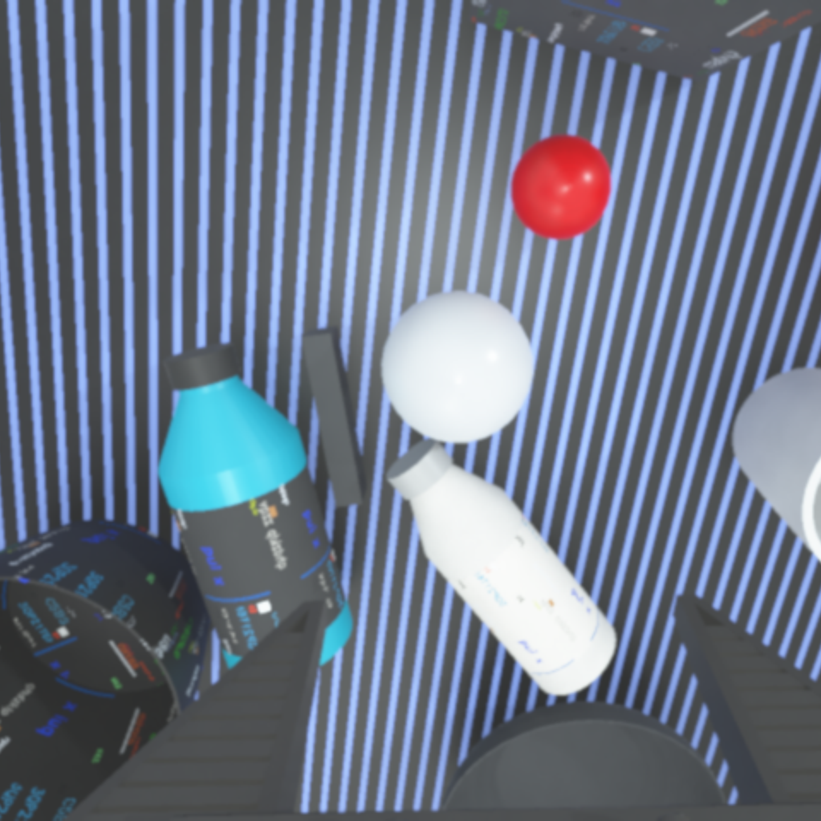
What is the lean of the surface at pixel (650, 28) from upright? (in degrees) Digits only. 0
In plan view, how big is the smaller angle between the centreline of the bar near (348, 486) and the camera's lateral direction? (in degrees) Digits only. 82
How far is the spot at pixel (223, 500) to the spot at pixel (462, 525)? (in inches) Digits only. 4
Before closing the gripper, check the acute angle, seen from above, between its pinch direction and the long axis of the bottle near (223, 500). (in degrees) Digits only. 79
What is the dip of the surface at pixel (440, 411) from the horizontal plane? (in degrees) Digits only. 24
